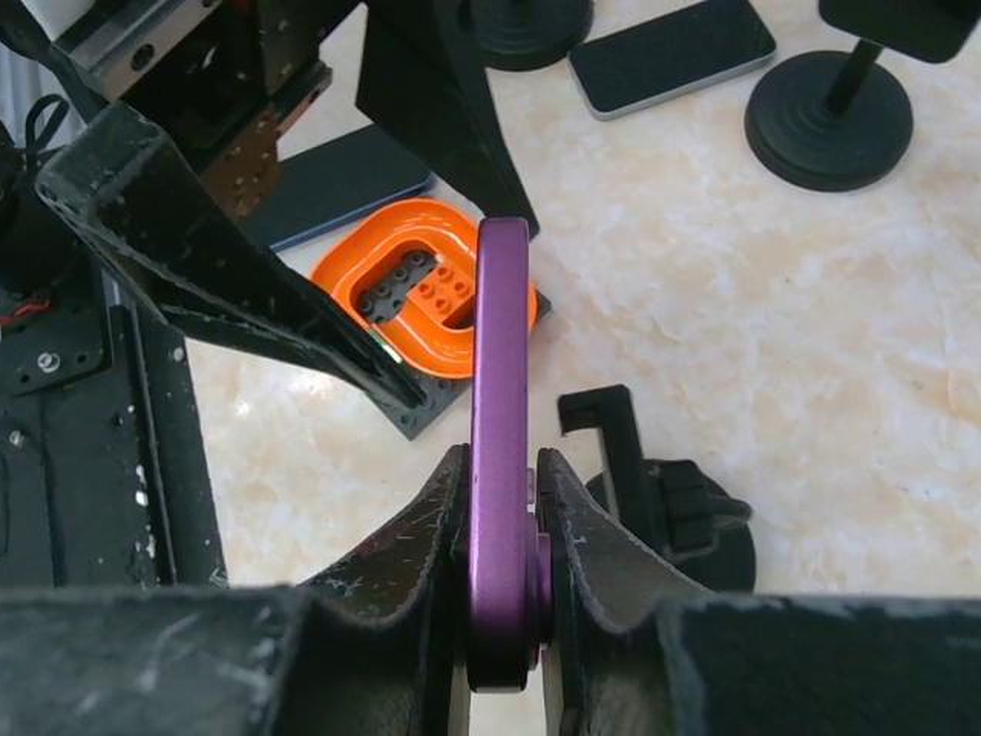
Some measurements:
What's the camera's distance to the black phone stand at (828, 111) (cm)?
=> Roughly 45.2 cm from the viewpoint.
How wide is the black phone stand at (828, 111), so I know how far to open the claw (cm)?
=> 11.0 cm or so.
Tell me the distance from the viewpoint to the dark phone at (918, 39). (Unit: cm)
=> Roughly 31.1 cm.
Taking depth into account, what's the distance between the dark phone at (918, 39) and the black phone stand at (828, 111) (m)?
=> About 0.144 m apart.
